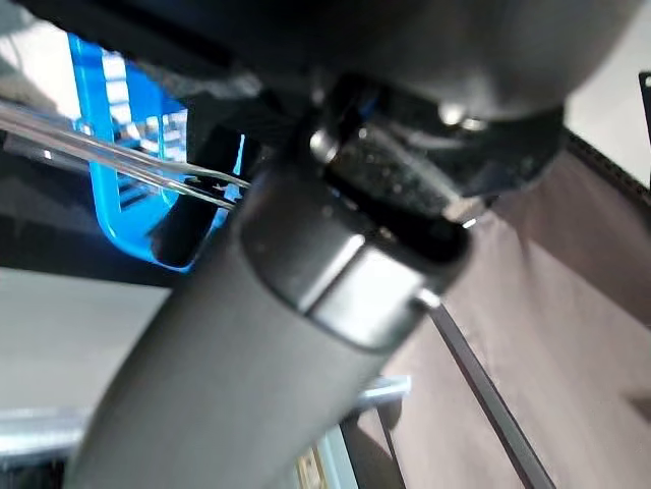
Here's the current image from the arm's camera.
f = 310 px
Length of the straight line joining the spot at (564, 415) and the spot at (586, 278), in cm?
About 31.6 centimeters, straight-line.
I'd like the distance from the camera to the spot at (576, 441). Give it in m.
It's 0.663 meters away.
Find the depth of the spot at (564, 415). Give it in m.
0.687 meters.
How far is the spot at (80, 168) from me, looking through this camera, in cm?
About 49.1 centimeters from the camera.
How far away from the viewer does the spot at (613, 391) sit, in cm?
I'd say 63.9 centimeters.
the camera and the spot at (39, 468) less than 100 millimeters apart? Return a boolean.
false
